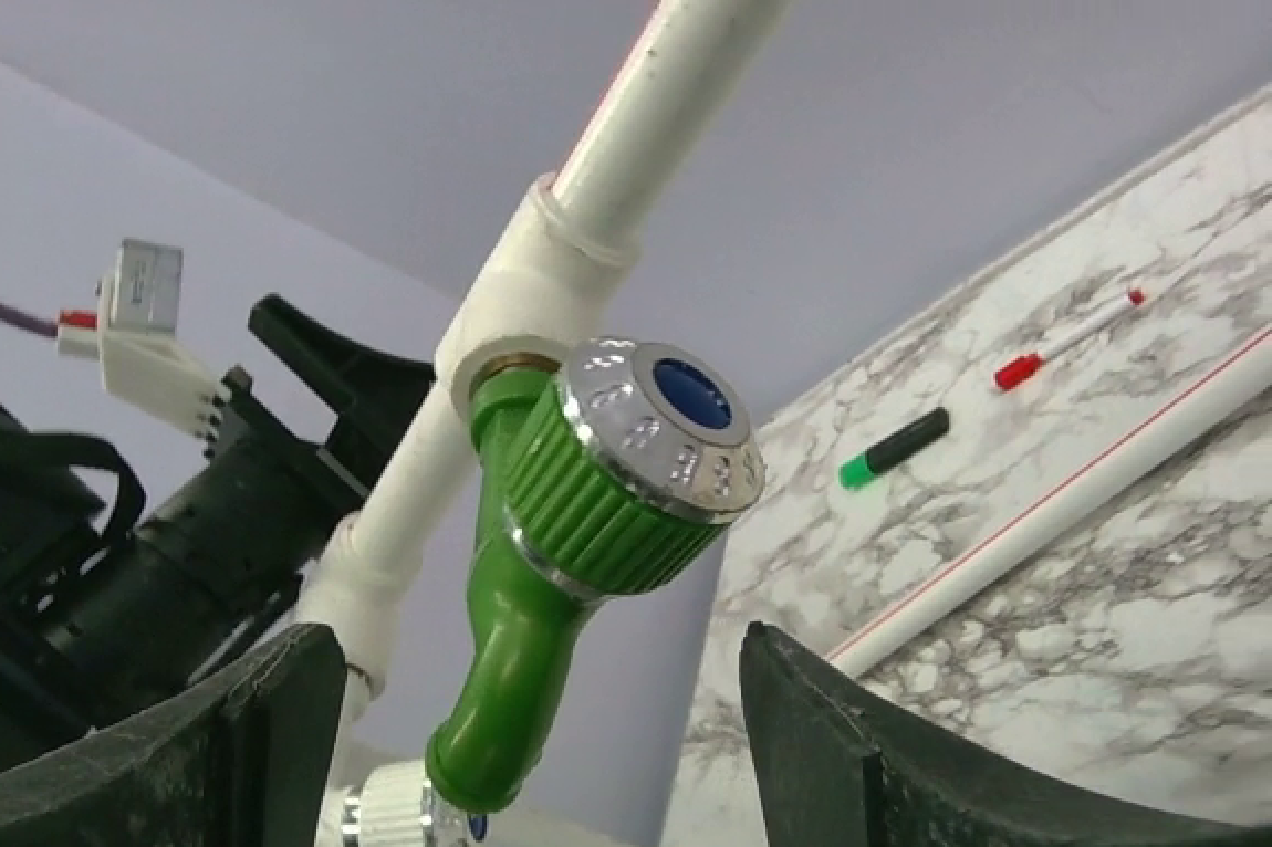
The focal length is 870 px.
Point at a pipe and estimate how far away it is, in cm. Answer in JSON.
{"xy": [693, 49], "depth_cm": 17.9}
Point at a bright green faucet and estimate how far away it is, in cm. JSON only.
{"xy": [620, 458], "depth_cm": 12.6}
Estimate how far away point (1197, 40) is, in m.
0.534
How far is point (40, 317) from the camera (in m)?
0.745
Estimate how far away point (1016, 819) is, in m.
0.067
